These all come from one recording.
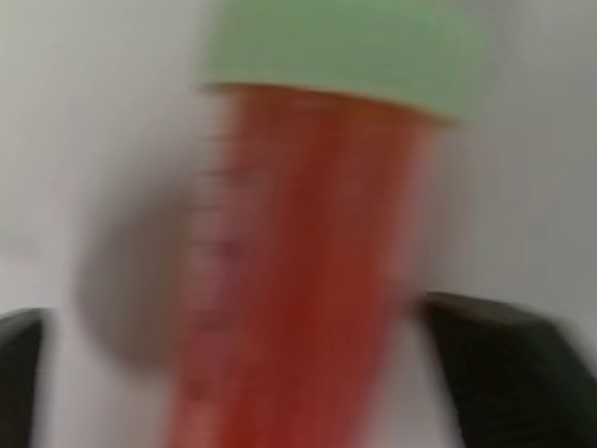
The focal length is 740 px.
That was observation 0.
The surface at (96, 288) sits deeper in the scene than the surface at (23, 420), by 30 mm.
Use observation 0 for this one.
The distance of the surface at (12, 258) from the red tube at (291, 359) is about 54 mm.
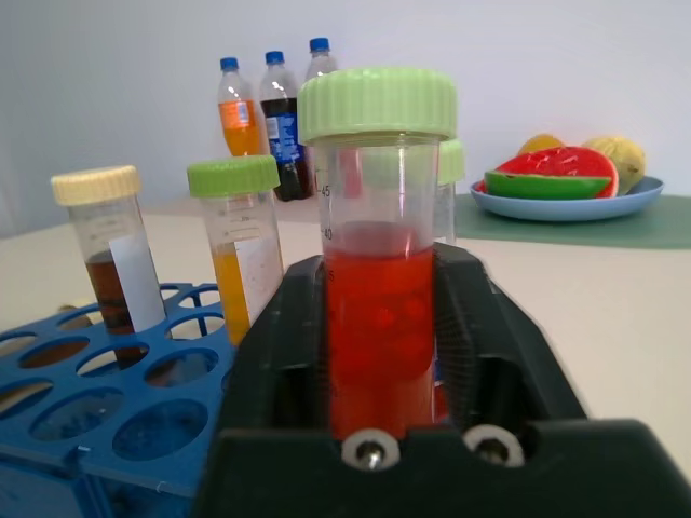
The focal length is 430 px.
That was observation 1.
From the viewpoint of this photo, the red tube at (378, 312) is 92 mm away.
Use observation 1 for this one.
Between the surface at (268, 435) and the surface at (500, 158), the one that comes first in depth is the surface at (268, 435).
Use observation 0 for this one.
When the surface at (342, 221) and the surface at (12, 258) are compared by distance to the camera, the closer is the surface at (342, 221).
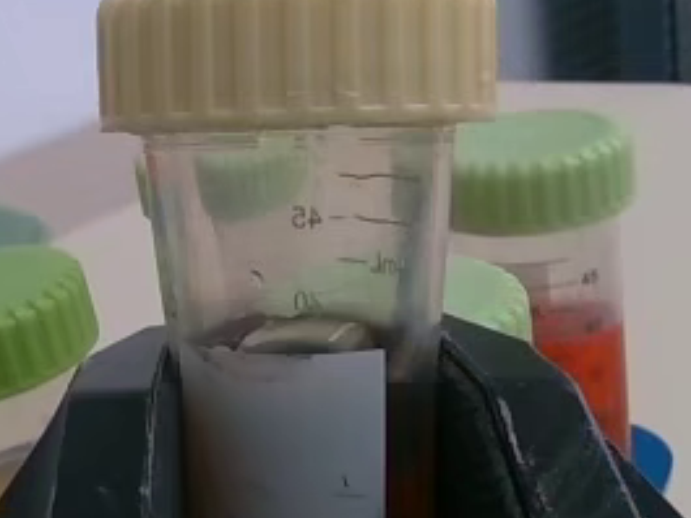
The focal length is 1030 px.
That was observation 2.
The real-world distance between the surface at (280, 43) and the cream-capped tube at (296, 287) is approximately 19 mm.
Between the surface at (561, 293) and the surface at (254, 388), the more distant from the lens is the surface at (561, 293).
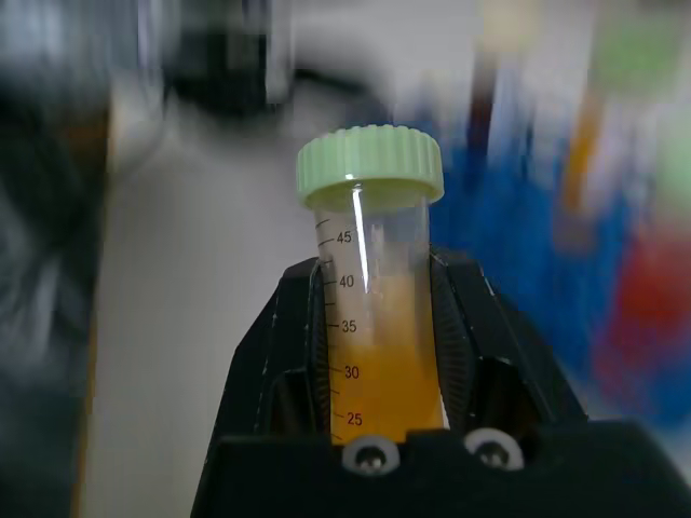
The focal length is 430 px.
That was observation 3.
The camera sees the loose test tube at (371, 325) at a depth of 92 mm.
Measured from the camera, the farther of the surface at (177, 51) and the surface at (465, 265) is the surface at (177, 51).
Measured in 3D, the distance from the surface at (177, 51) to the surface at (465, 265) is 224 mm.
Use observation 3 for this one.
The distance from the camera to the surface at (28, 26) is 243 mm.
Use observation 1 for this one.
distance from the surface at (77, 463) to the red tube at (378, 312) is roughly 103 mm
